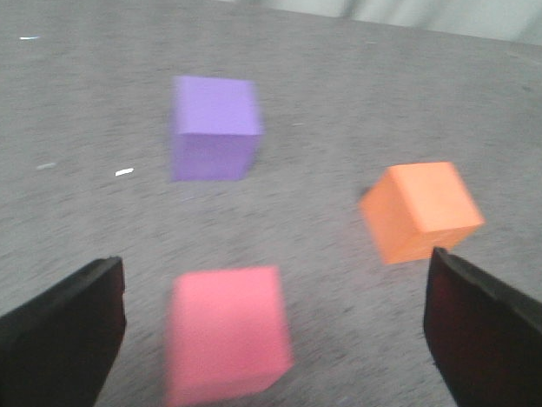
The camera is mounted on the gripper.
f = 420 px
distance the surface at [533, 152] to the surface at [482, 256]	7.8 inches
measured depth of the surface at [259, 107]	17.0 inches
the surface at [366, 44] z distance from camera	21.6 inches
